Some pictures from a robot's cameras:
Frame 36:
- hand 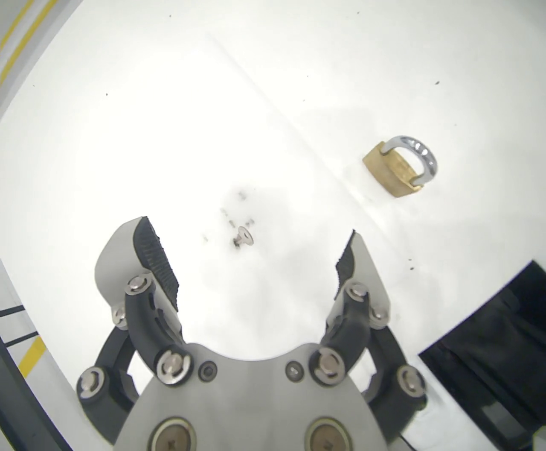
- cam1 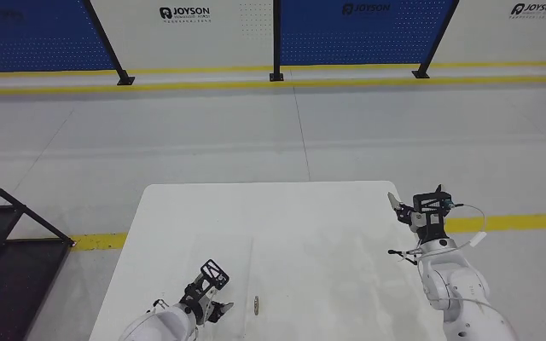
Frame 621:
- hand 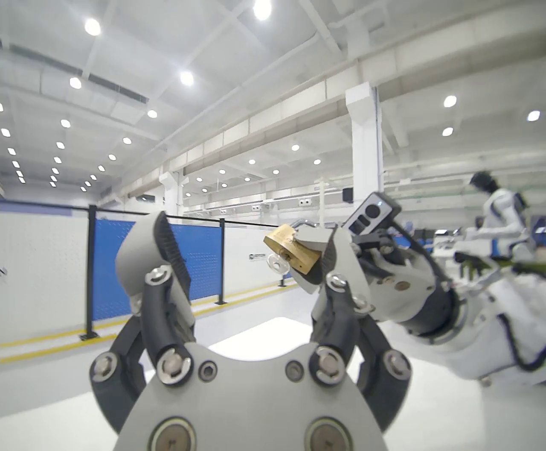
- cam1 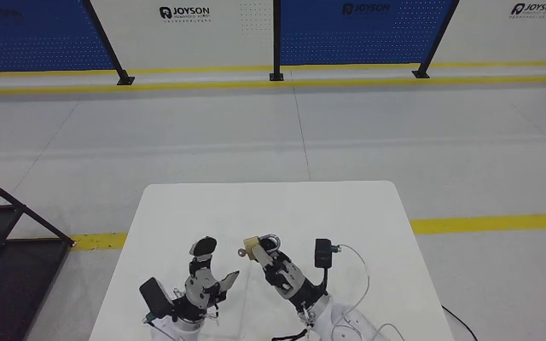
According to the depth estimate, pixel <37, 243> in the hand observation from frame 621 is 61 inches from the camera.
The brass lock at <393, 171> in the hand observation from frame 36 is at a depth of 6 inches.
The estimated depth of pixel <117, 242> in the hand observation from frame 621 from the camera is 73 inches.
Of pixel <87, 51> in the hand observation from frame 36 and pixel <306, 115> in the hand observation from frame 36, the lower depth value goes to pixel <306, 115> in the hand observation from frame 36.
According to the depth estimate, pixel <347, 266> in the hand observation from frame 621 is 4 inches from the camera.
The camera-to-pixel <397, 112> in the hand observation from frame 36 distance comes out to 7 inches.
